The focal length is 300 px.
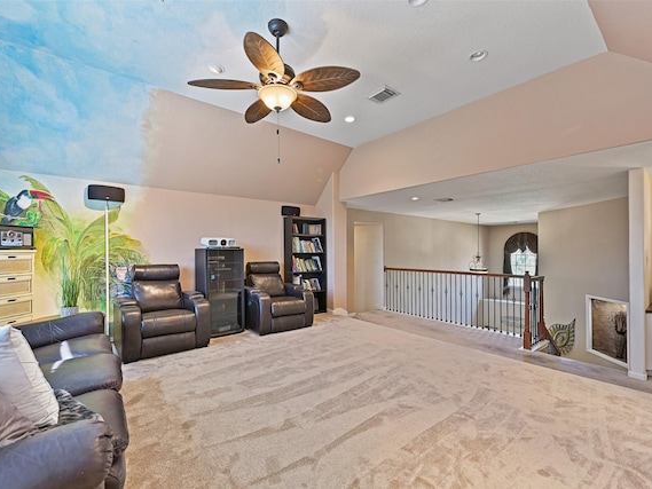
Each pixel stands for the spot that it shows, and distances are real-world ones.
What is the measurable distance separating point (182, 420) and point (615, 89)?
466 centimetres

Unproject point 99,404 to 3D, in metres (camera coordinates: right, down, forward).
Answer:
(-1.14, 0.81, 1.44)

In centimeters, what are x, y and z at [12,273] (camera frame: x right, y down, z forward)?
(-343, 31, 308)

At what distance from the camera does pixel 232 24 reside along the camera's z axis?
234 centimetres

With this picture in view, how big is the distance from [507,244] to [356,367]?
33.2 ft

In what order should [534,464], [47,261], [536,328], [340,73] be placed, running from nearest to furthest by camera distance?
[534,464] → [340,73] → [47,261] → [536,328]

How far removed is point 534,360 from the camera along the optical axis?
358 centimetres

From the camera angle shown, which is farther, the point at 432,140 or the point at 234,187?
the point at 234,187

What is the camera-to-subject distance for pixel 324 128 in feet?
14.8

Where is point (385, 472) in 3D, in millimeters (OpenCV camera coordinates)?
(329, 1274, 1668)

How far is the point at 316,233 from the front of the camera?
608 centimetres

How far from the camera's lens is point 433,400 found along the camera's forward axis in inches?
97.2

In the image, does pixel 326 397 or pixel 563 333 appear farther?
pixel 563 333

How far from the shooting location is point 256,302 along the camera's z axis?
4423mm

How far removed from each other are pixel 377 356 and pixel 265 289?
230 centimetres

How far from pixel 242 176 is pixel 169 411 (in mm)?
3659

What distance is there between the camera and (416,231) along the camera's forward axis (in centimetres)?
829

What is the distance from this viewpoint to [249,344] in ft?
12.8

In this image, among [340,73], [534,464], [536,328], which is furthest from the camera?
[536,328]

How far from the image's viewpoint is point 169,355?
3.39m

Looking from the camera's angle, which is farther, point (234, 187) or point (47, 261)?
point (234, 187)

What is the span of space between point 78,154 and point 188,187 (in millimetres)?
1420

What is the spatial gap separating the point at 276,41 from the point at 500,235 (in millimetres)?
11171
